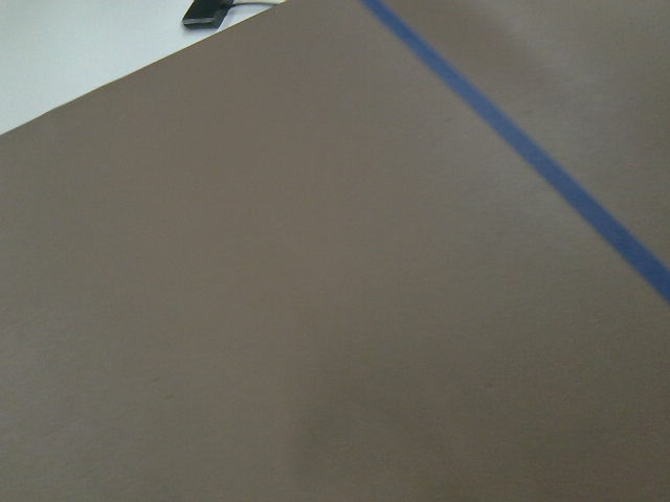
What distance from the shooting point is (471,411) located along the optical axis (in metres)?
0.18

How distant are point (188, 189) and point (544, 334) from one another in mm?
196

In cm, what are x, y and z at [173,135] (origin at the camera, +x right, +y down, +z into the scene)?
(-9.9, -7.2, 29.9)

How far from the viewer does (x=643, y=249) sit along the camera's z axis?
19.6 centimetres

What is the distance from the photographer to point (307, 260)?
227mm

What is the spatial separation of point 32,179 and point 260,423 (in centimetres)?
22.7

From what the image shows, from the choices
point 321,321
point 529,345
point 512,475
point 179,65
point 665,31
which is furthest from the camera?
point 179,65

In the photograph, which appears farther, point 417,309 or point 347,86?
point 347,86

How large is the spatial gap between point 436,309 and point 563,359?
0.05m

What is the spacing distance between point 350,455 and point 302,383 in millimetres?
33

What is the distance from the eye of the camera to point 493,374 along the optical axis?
0.602ft

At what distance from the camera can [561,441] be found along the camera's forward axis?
16.7 centimetres

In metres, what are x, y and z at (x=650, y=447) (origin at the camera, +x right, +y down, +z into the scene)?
(0.105, 0.065, 0.161)

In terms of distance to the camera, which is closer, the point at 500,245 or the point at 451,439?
the point at 451,439

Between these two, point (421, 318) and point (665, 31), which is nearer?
point (421, 318)

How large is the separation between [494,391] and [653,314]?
0.07m

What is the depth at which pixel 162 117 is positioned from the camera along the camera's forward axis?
0.31 meters

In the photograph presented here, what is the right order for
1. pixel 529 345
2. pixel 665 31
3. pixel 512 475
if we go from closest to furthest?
pixel 512 475
pixel 529 345
pixel 665 31

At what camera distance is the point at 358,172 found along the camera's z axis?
0.825 feet

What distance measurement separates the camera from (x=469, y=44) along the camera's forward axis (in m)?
0.28

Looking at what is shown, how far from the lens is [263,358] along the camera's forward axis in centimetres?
20.5

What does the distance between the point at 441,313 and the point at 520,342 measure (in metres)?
0.03

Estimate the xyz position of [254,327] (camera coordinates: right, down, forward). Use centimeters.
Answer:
(-3.5, 3.3, 21.4)
